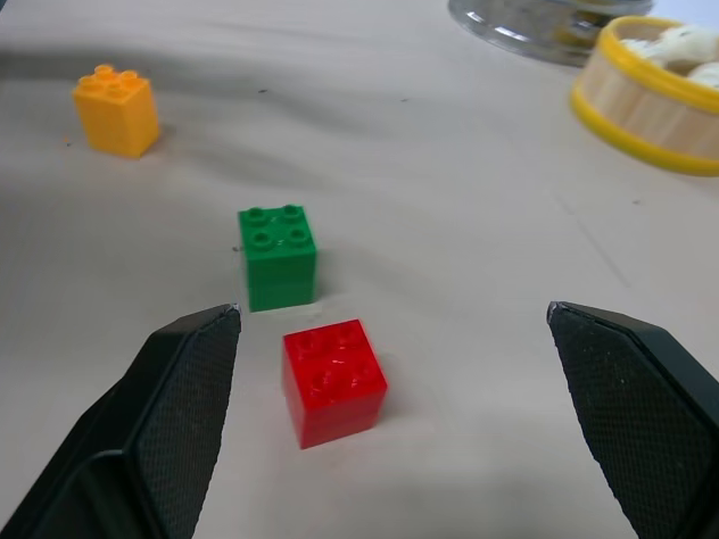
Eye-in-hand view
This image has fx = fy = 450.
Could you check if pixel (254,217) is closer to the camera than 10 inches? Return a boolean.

True

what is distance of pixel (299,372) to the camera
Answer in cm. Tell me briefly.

The camera is separated from pixel (299,372) by 15.7 centimetres.

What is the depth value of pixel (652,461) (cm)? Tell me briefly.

The range from the camera to pixel (652,461) is 6.9 centimetres.

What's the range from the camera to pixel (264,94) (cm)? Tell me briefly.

The camera sees pixel (264,94) at a depth of 33.2 centimetres.

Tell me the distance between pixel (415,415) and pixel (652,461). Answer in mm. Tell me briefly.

Pixel (415,415) and pixel (652,461) sit about 123 millimetres from each other.

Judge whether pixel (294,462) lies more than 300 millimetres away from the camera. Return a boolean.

False

